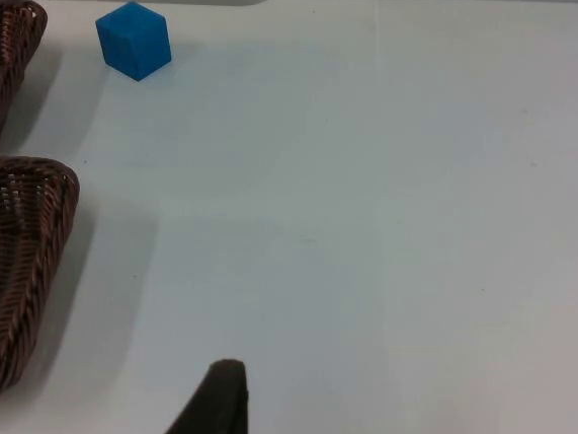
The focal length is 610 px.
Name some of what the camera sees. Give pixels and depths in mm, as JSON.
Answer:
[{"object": "blue cube", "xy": [133, 40], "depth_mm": 594}]

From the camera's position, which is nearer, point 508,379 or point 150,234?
point 508,379

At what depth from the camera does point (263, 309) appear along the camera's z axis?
0.451 meters

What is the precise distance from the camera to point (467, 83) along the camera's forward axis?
0.634 metres

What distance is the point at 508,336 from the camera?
0.440m

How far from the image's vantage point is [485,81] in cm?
63.7

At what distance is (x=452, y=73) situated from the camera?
64.5 centimetres

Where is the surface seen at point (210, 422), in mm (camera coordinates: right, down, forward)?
(-11, 30, 89)

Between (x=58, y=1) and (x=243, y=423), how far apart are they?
73.4 centimetres

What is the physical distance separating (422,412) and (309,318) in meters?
0.100

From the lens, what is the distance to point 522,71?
64.8 centimetres

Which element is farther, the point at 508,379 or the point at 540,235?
the point at 540,235

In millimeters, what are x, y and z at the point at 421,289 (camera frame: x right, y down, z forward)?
(100, 55, 466)

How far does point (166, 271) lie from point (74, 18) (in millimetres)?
380

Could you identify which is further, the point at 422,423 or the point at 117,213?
the point at 117,213

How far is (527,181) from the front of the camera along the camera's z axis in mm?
544

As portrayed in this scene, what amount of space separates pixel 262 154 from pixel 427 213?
15.5 cm

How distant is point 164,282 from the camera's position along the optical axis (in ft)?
1.527
